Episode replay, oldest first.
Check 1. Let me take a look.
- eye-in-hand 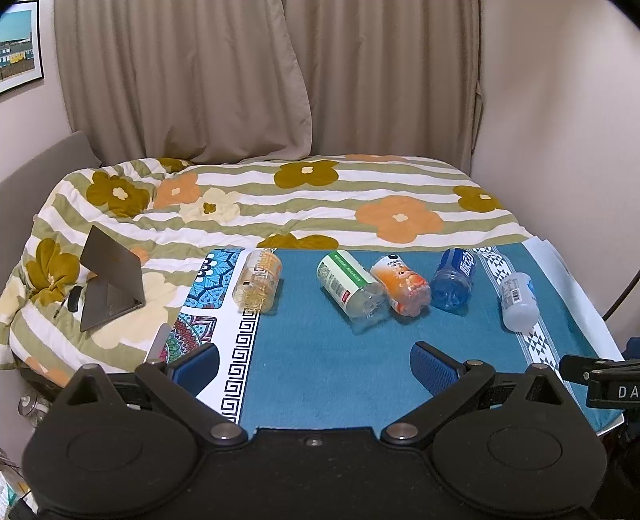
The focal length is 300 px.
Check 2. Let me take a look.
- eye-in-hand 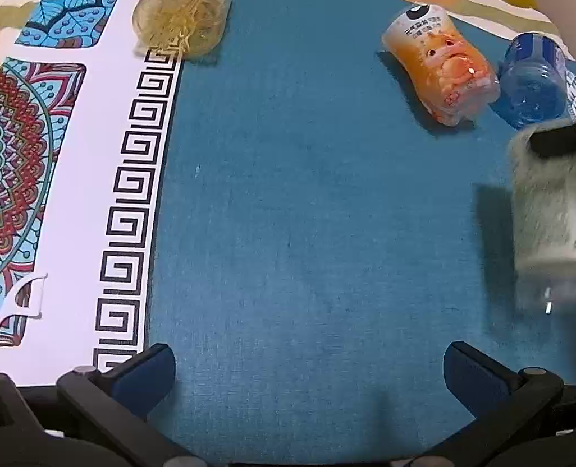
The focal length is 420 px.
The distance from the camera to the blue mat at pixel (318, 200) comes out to 24.3 centimetres.
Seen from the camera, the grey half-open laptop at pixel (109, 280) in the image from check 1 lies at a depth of 62.3 centimetres.
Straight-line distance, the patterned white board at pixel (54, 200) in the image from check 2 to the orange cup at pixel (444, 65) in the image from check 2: 25.5 centimetres.
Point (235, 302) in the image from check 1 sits 41.7 centimetres from the camera.
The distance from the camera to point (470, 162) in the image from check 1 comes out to 137.1 centimetres.
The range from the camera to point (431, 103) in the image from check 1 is 127.6 centimetres.
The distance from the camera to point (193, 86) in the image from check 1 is 117.1 centimetres.
